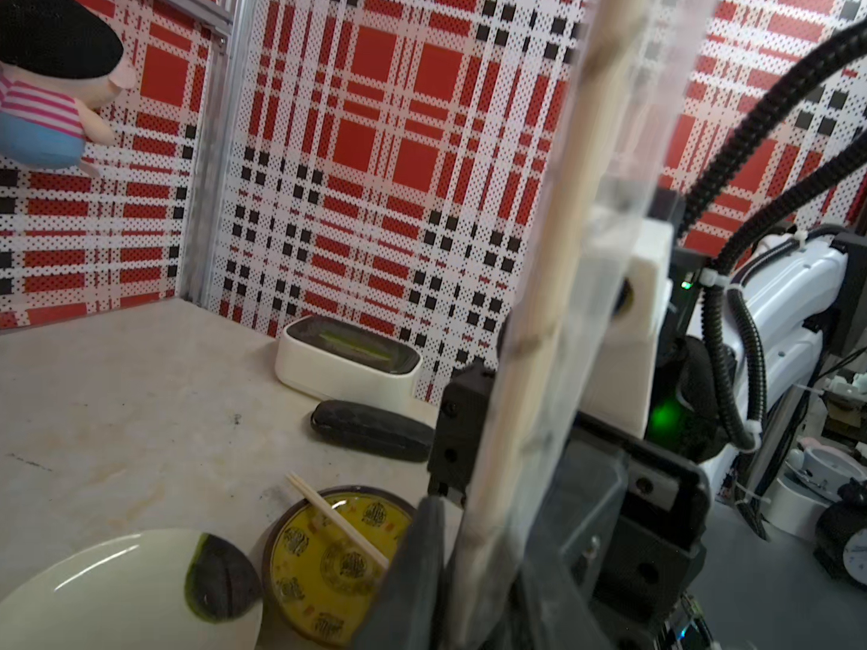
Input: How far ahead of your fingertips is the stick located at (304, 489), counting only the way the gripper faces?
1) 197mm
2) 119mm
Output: 1)
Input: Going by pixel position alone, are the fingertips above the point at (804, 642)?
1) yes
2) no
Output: 1)
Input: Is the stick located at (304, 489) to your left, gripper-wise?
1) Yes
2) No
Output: 1)
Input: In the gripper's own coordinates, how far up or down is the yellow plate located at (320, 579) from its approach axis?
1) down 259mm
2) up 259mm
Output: 1)
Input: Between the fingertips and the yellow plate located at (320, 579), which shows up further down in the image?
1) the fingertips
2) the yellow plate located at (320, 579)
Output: 2)
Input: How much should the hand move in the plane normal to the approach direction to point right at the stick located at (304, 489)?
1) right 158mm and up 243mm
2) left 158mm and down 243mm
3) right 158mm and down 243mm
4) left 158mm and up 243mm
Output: 2)
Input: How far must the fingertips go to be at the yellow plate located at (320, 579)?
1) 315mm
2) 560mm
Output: 1)
